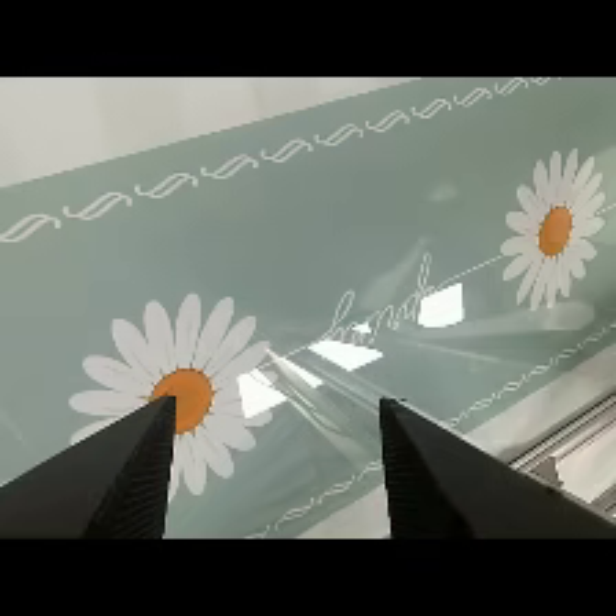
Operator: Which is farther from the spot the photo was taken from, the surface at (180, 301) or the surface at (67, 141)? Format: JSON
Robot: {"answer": "surface at (180, 301)"}
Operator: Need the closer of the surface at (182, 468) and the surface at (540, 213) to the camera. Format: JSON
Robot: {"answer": "surface at (182, 468)"}
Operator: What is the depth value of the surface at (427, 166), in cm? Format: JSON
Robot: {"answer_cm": 40.6}
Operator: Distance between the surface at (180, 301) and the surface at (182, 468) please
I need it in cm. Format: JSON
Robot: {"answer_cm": 9.8}
